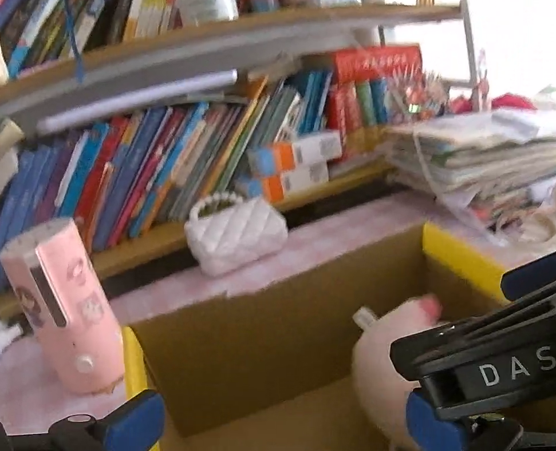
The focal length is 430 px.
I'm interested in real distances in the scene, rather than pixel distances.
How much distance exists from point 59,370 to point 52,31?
0.45 m

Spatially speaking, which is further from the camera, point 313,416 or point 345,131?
point 345,131

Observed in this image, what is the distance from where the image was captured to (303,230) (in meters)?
0.65

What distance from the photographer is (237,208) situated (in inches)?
23.58

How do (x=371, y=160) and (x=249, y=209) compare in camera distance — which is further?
(x=371, y=160)

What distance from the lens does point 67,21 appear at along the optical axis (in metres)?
0.49

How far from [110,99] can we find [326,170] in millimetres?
358

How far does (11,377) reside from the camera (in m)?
0.43

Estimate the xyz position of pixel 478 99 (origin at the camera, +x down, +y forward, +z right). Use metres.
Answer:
(-0.263, 0.758, 0.389)

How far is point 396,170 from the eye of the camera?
712 mm

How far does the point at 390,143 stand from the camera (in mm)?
694

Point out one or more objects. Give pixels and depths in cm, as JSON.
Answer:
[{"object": "pink plush pig", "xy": [376, 348], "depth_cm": 24.7}, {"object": "pink cylinder", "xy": [58, 309], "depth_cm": 34.2}, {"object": "white quilted handbag", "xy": [237, 235], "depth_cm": 55.6}]

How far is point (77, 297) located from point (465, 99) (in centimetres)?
78.8

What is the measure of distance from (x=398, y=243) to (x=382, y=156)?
45.1cm

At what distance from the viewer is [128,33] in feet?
1.84

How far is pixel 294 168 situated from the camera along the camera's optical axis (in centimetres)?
67.3

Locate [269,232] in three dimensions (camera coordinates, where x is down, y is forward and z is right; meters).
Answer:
(0.010, 0.568, -0.011)

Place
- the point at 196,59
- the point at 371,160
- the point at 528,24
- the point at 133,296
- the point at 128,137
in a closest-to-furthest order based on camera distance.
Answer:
1. the point at 133,296
2. the point at 128,137
3. the point at 196,59
4. the point at 371,160
5. the point at 528,24
